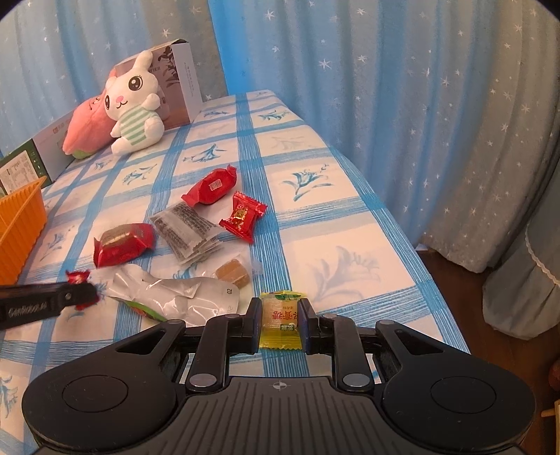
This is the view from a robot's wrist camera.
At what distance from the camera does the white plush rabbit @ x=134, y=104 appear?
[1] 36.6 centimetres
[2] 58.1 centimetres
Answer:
[1] 36.6 centimetres
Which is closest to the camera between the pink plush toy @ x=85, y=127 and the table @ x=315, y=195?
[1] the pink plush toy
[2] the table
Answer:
[2] the table
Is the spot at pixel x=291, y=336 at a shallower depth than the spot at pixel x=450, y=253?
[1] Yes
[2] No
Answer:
[1] Yes
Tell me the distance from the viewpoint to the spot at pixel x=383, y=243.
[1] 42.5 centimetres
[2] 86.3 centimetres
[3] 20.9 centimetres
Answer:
[3] 20.9 centimetres
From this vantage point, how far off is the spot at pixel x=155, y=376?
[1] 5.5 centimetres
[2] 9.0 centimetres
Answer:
[1] 5.5 centimetres
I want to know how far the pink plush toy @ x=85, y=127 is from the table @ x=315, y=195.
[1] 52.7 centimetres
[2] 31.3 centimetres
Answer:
[1] 52.7 centimetres
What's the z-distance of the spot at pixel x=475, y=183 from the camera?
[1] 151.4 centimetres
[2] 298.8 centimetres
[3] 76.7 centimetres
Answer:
[3] 76.7 centimetres
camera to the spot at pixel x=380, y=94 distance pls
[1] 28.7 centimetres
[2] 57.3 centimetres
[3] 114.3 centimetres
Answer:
[2] 57.3 centimetres
